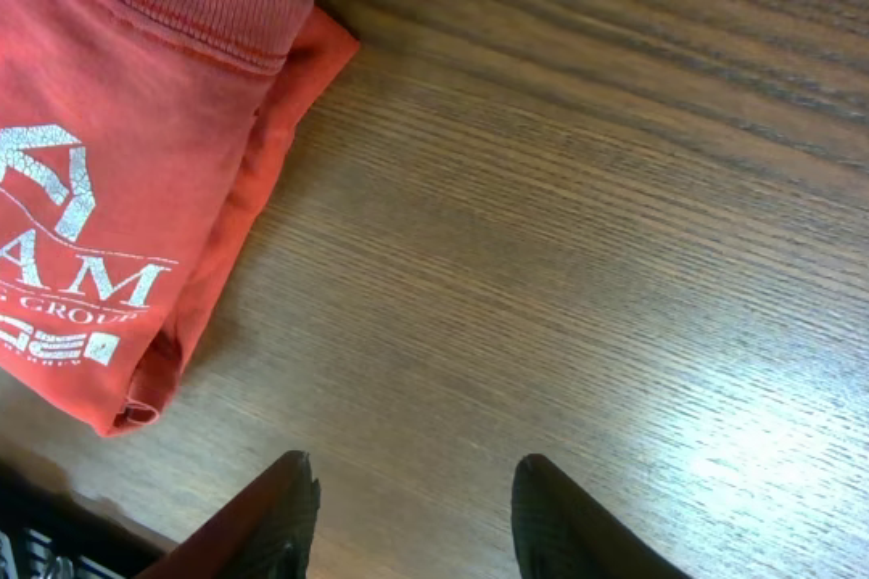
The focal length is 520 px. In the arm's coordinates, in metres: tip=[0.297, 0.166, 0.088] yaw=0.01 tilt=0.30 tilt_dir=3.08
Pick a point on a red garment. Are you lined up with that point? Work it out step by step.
Red garment: at (100, 111)
Going straight down, the gripper lands at: (499, 281)
Offset right in the picture: about -0.107 m
Offset up in the picture: about 0.056 m
Picture right, in the arm's axes = (cos(yaw), sin(yaw)) = (cos(0.01), sin(0.01)) = (1.000, 0.010)
Picture up, in the arm's axes = (-sin(yaw), cos(yaw)) = (-0.010, 1.000)
Move = offset right * picture right + offset up * picture up = -0.107 * (1.000, 0.010) + 0.056 * (-0.010, 1.000) = (-0.108, 0.055) m
Goal = tip + move = (0.297, 0.166) + (-0.108, 0.055) = (0.189, 0.221) m
Length of the move = sqrt((-0.108)^2 + 0.055^2) = 0.121 m
Lined up (within 0.02 m)? 0.121 >= 0.02, so no
